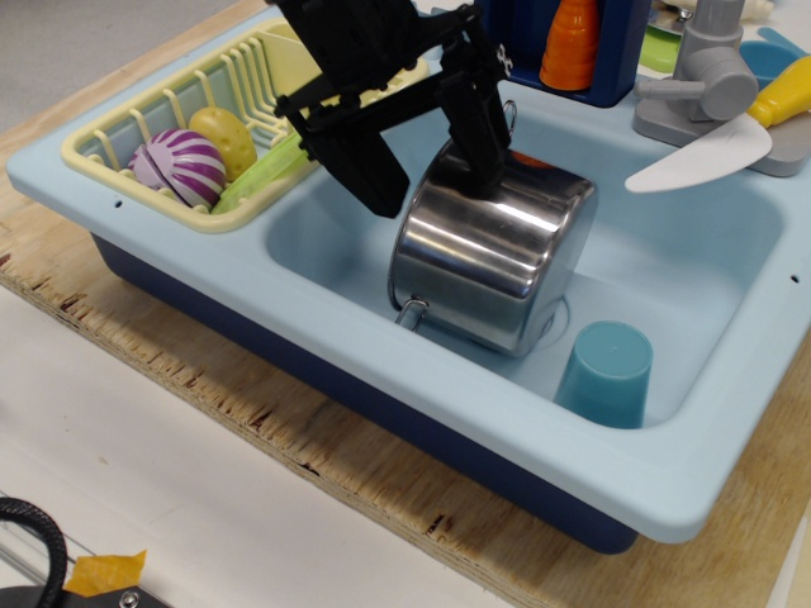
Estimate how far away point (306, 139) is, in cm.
34.2
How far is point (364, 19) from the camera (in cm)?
28.8
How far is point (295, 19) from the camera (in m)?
0.29
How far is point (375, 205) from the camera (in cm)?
35.0
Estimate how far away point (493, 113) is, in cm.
32.6
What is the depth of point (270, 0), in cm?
28.2
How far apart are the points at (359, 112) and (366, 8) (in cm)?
5.0
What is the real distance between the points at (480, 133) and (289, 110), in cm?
8.5
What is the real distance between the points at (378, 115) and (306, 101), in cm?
3.1
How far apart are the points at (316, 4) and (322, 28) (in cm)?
1.0
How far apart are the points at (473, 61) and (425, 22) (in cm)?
2.7
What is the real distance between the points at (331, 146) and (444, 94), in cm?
5.8
